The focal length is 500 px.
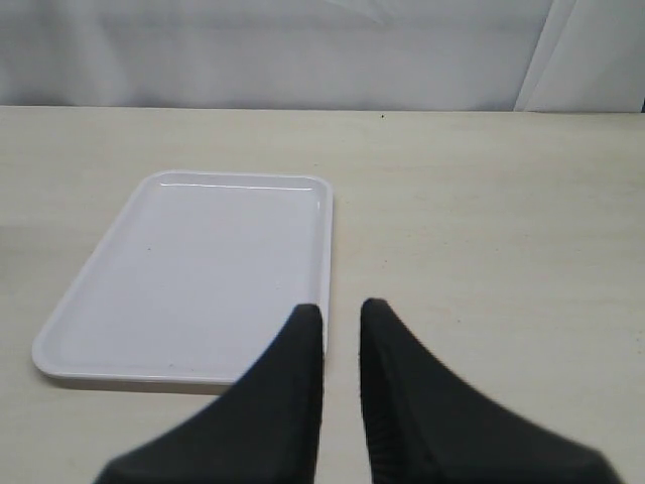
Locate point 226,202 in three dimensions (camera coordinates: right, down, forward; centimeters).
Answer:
(-9.7, -2.0, 50.5)

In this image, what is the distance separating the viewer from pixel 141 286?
0.401m

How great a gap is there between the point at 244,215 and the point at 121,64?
35.9 cm

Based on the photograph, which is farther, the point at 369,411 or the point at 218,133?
the point at 218,133

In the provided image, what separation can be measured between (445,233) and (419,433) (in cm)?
41.8

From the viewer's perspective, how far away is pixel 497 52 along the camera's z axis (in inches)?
26.11

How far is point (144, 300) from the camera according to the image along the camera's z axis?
389 millimetres

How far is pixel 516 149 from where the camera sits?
24.19 inches

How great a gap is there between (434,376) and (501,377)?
0.286m

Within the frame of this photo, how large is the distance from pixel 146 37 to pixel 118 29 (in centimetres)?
3.7

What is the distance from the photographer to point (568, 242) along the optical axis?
459mm

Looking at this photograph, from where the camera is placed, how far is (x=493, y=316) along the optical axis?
381 millimetres

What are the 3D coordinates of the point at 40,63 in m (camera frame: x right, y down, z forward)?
(-0.390, -0.221, 0.697)

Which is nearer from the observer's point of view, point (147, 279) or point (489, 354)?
point (489, 354)

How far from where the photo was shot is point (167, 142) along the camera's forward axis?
0.618m

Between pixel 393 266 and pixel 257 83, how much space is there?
0.391 metres

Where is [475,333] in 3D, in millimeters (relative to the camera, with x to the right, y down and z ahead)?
(113, 82, 366)

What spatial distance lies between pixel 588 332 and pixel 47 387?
0.378 metres

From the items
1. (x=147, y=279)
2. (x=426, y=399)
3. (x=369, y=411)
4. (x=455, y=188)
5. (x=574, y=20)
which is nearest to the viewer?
(x=426, y=399)

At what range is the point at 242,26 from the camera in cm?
65.6

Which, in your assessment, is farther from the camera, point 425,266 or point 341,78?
point 341,78

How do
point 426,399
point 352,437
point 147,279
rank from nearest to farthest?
point 426,399, point 352,437, point 147,279

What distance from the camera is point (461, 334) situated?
365mm
